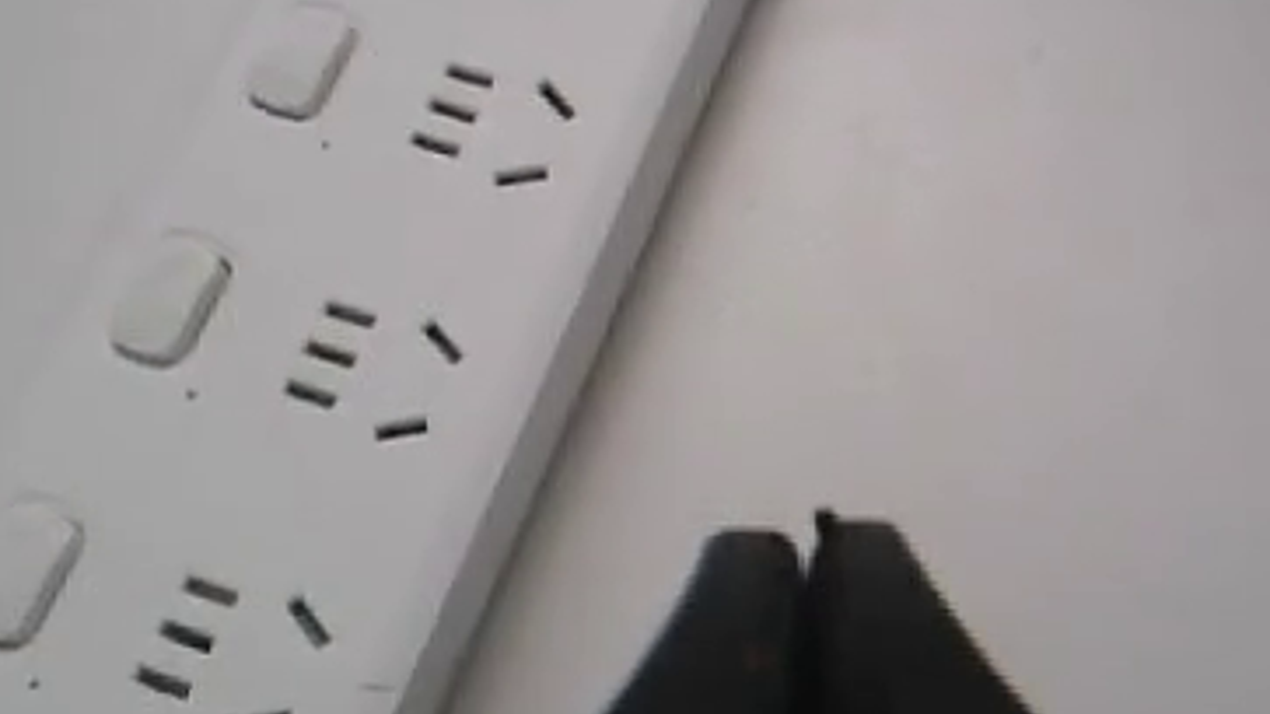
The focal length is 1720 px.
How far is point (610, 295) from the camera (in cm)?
26.3
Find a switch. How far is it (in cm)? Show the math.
Pixel: (180, 285)
Edge pixels: (137, 358), (201, 241)
Apparent size = √((201 − 137)² + (358 − 241)²) = 133 px
Real size ≈ 1.9 cm
Depth = focal length × real size ÷ apparent size = 1720 × 1.9 ÷ 133 = 24.6 cm
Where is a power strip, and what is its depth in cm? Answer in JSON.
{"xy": [155, 680], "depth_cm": 22.4}
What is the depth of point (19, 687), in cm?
22.3
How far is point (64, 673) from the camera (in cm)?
22.4
